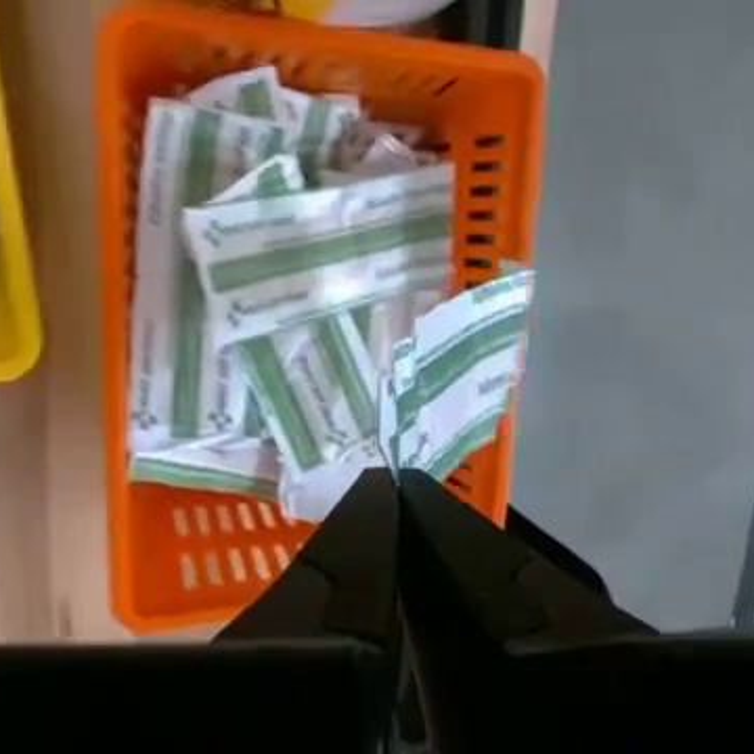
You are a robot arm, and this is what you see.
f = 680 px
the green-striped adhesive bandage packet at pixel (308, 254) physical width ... 3.2 centimeters
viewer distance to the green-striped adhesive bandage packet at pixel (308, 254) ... 17.7 centimeters
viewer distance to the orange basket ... 20.5 centimeters
